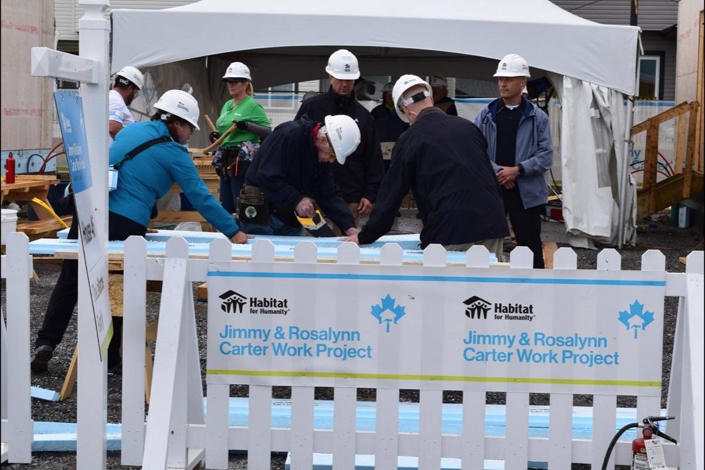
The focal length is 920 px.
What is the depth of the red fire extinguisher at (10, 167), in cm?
1010.2
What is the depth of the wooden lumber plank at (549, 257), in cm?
775.0
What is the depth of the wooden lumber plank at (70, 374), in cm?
516.0
